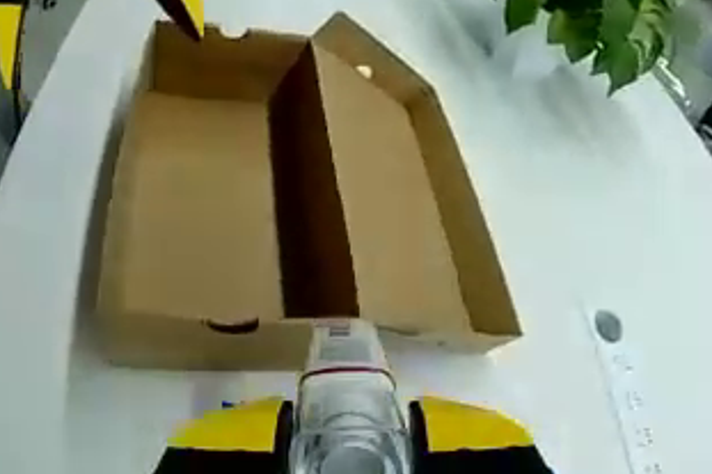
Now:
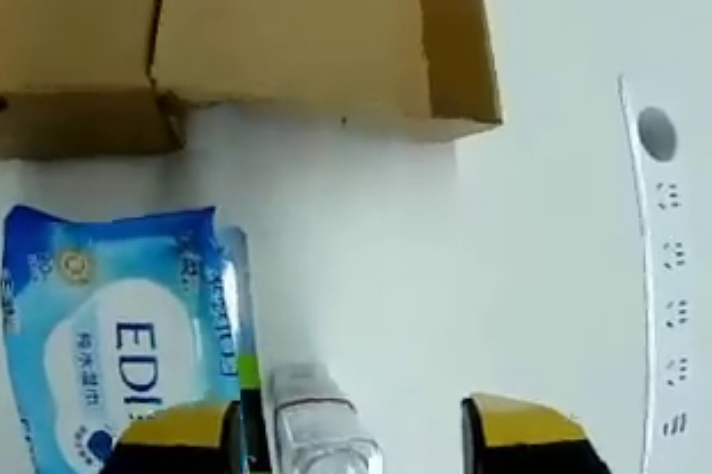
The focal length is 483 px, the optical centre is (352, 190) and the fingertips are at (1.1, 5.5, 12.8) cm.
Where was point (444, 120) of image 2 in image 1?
[482, 336]
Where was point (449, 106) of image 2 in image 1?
[484, 325]
